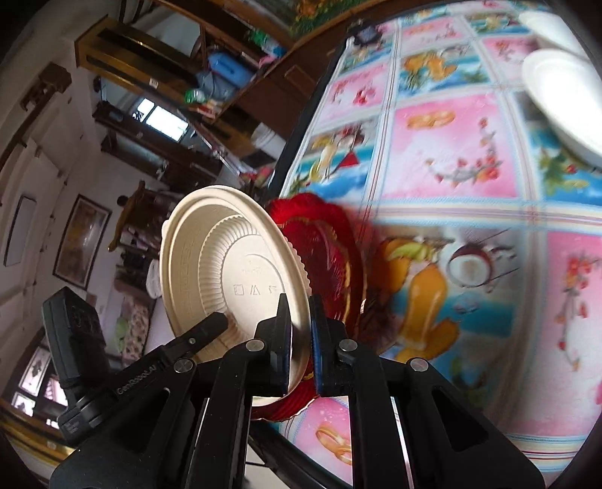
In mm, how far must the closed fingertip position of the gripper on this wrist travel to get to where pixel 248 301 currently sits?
62

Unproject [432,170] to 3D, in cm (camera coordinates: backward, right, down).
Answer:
(-16.6, 11.4, -6.5)

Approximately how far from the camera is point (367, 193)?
0.211 meters

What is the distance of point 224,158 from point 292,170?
1941 millimetres

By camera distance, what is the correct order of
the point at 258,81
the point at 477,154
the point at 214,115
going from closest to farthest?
1. the point at 477,154
2. the point at 258,81
3. the point at 214,115

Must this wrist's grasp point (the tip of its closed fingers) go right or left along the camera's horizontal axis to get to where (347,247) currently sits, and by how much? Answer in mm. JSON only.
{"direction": "right", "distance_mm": 33}

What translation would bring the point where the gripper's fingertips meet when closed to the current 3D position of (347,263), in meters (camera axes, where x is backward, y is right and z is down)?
(-0.027, 0.032, -0.025)

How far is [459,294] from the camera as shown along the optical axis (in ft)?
0.394

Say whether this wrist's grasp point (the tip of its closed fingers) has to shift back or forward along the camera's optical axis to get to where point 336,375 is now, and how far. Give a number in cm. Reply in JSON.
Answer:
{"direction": "back", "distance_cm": 6.1}

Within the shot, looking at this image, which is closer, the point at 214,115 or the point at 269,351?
the point at 269,351

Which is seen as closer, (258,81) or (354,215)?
(354,215)

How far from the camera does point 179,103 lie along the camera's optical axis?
1.588 meters

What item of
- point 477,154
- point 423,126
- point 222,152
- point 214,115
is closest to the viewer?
point 477,154

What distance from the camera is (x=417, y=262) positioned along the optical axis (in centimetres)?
15.2

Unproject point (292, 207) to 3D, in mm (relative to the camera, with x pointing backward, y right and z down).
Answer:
(-206, -5, -34)

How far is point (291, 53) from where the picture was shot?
101.3cm

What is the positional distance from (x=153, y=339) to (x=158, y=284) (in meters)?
2.507

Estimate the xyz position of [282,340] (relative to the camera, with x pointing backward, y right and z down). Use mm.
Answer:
(-83, -6, 36)

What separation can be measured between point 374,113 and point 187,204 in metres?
0.240

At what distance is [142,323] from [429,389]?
4.767 m

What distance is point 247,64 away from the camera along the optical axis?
1201mm

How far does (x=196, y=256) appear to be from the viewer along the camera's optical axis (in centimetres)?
18.2

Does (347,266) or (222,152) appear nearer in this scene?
(347,266)

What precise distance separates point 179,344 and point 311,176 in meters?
0.239

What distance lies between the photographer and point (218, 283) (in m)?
0.189

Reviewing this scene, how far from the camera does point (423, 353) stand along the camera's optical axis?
122mm

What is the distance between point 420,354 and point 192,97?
208.5 centimetres
